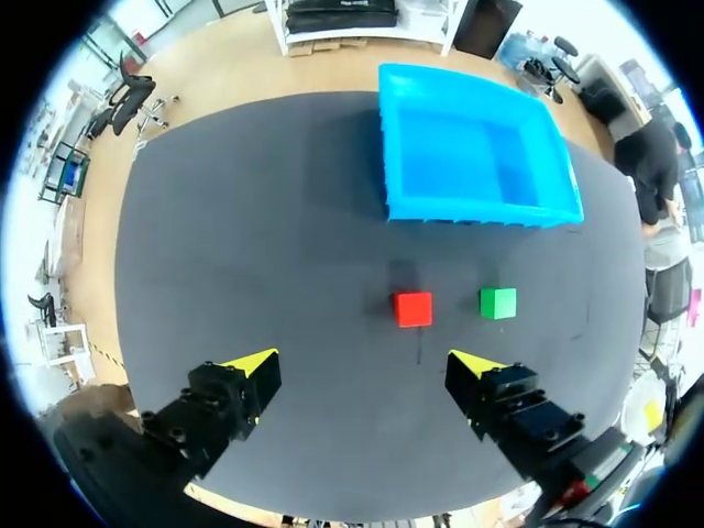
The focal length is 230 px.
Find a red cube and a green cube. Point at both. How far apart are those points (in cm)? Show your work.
Red cube: at (413, 309), depth ≈ 19.8 cm
Green cube: at (497, 303), depth ≈ 19.9 cm
Offset across the image ≈ 8.9 cm
Depth offset = 19.9 - 19.8 = 0.1 cm
Straight-line distance = √(offset across the image² + depth offset²) = √(8.9² + 0.1²) = 8.9 cm
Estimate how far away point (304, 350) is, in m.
0.221
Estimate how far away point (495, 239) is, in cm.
23.1
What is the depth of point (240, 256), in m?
0.224
